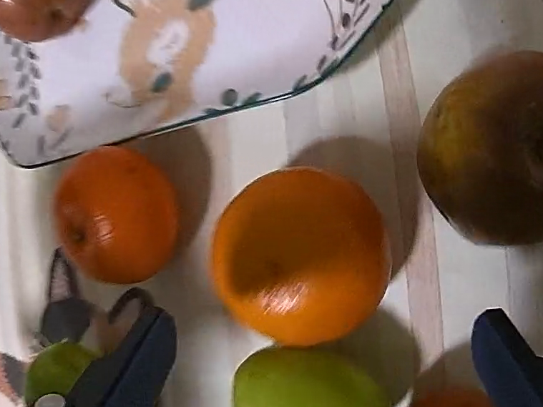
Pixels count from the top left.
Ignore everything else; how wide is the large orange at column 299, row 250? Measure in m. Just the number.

0.061

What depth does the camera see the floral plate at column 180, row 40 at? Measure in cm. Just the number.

20.1

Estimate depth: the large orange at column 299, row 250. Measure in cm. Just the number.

13.6

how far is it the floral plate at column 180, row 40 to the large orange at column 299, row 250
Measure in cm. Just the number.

13.0

